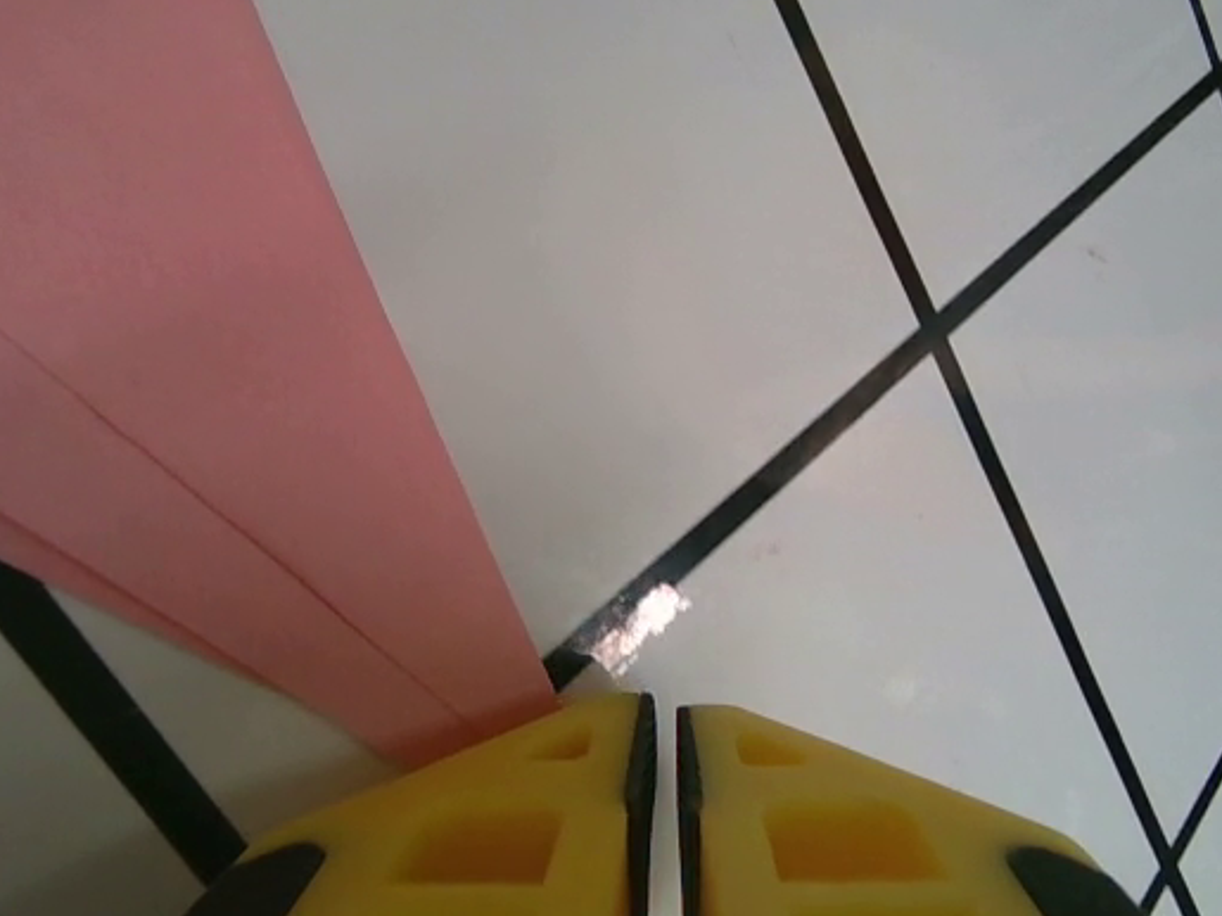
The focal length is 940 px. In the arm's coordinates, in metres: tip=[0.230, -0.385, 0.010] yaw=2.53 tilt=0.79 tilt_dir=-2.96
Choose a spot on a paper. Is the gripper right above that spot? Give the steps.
Paper: pixel (138, 304)
Spot straight below the gripper: (640, 735)
Offset right in the image ≈ -0.048 m
Offset up in the image ≈ 0.040 m
Image right, in the arm's axes = (cos(yaw), sin(yaw)) = (cos(2.53), sin(2.53)) = (-0.819, 0.574)
Image up, in the arm's axes = (-sin(yaw), cos(yaw)) = (-0.574, -0.819)
Move = offset right × image right + offset up × image up = -0.048 × (-0.819, 0.574) + 0.040 × (-0.574, -0.819) = (0.016, -0.060) m
New position = tip + move = (0.230, -0.385) + (0.016, -0.060) = (0.246, -0.445) m
Distance to move = √(0.016² + (-0.060)²) = 0.062 m
Lined up (within 0.02 m)? 0.062 ≥ 0.02, so no
